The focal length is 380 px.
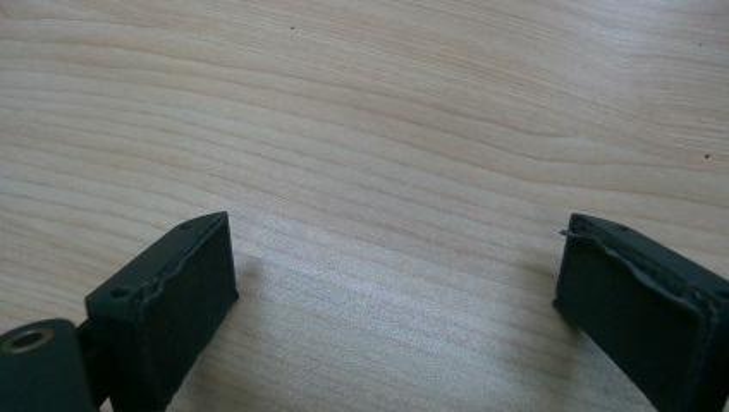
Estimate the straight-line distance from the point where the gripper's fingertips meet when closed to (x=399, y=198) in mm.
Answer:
9

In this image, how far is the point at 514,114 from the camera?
128 millimetres

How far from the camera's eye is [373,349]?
93mm

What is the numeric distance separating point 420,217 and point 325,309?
3.8 centimetres

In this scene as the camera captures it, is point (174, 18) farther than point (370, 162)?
Yes

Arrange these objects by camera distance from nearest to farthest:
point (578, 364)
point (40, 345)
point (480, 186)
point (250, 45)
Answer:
1. point (40, 345)
2. point (578, 364)
3. point (480, 186)
4. point (250, 45)

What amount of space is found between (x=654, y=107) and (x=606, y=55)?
27 mm

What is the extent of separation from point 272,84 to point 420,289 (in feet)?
0.289

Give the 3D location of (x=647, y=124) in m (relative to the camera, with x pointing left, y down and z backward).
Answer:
(-0.096, -0.028, -0.126)

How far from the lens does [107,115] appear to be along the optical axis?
0.417 ft

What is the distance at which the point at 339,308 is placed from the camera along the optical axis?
97mm

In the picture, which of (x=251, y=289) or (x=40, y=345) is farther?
(x=251, y=289)

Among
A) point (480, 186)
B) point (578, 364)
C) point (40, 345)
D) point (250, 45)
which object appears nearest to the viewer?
point (40, 345)

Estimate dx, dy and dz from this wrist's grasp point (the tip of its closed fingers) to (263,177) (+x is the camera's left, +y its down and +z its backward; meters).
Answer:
(0.040, -0.015, -0.003)

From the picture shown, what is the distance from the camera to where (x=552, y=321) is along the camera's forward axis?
0.096 meters

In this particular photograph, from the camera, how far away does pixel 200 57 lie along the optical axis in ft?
0.461

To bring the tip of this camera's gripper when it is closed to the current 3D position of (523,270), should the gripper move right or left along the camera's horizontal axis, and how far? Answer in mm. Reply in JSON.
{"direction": "right", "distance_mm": 35}

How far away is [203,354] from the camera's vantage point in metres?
0.092

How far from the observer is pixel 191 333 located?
2.73 inches

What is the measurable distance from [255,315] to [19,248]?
0.071 metres

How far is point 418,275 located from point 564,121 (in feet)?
0.249

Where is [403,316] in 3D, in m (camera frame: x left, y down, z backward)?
(-0.010, 0.029, -0.096)

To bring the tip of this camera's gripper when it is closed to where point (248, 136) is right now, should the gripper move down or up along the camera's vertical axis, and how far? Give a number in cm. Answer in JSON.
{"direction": "up", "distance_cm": 2.9}

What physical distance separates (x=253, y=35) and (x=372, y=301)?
11.4cm

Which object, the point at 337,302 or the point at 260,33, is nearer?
the point at 337,302

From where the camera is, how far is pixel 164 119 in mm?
126

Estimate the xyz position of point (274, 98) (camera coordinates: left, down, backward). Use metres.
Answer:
(0.031, -0.037, -0.131)
